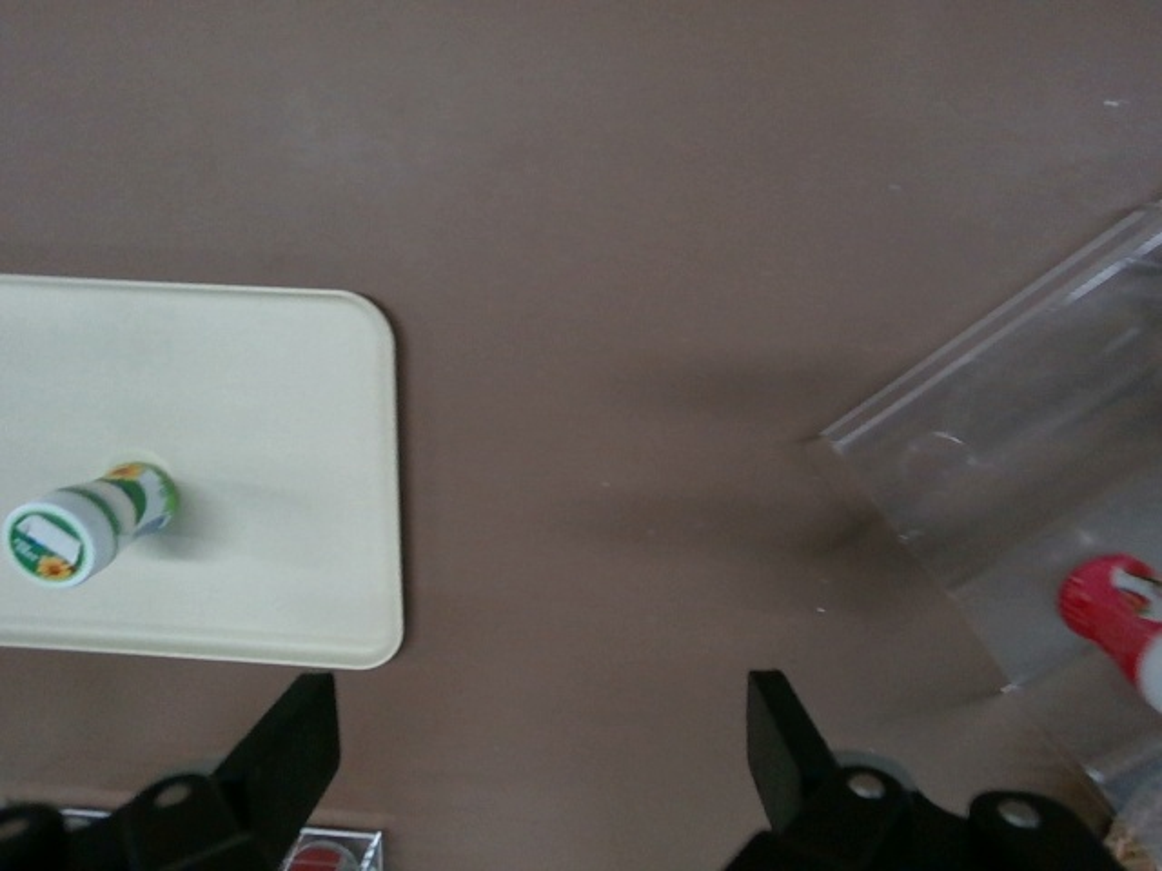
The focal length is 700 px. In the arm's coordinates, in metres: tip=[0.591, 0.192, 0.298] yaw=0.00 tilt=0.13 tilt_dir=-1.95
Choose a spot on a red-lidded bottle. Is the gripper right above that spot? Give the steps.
Red-lidded bottle: at (1115, 608)
Where the gripper would land: (598, 400)
Gap right in the image ≈ 0.295 m
Gap up in the image ≈ -0.111 m
Image right, in the arm's axes = (cos(yaw), sin(yaw)) = (cos(0.00), sin(0.00)) = (1.000, 0.000)
Image up, in the arm's axes = (-sin(yaw), cos(yaw)) = (0.000, 1.000)
Move = gap right * image right + gap up * image up = 0.295 * (1.000, 0.000) + (-0.111) * (0.000, 1.000) = (0.295, -0.111) m
New position = tip + move = (0.591, 0.192) + (0.295, -0.111) = (0.886, 0.081) m
Length of the move = sqrt(0.295^2 + (-0.111)^2) = 0.315 m
Lined up (within 0.02 m)? 0.315 >= 0.02, so no
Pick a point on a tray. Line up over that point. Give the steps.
Tray: at (273, 400)
Where the gripper would land: (598, 400)
Gap right in the image ≈ -0.213 m
Gap up in the image ≈ 0.004 m
Image right, in the arm's axes = (cos(yaw), sin(yaw)) = (cos(0.00), sin(0.00)) = (1.000, 0.000)
Image up, in the arm's axes = (-sin(yaw), cos(yaw)) = (0.000, 1.000)
Move = gap right * image right + gap up * image up = -0.213 * (1.000, 0.000) + 0.004 * (0.000, 1.000) = (-0.213, 0.004) m
New position = tip + move = (0.591, 0.192) + (-0.213, 0.004) = (0.378, 0.196) m
Length of the move = sqrt((-0.213)^2 + 0.004^2) = 0.213 m
Lined up to begin with (within 0.02 m)? 0.213 >= 0.02, so no
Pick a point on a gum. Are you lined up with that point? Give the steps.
Gum: at (82, 528)
Where the gripper would land: (598, 400)
Gap right in the image ≈ -0.293 m
Gap up in the image ≈ -0.053 m
Image right, in the arm's axes = (cos(yaw), sin(yaw)) = (cos(0.00), sin(0.00)) = (1.000, 0.000)
Image up, in the arm's axes = (-sin(yaw), cos(yaw)) = (0.000, 1.000)
Move = gap right * image right + gap up * image up = -0.293 * (1.000, 0.000) + (-0.053) * (0.000, 1.000) = (-0.293, -0.053) m
New position = tip + move = (0.591, 0.192) + (-0.293, -0.053) = (0.298, 0.139) m
Length of the move = sqrt((-0.293)^2 + (-0.053)^2) = 0.298 m
Lined up (within 0.02 m)? 0.298 >= 0.02, so no
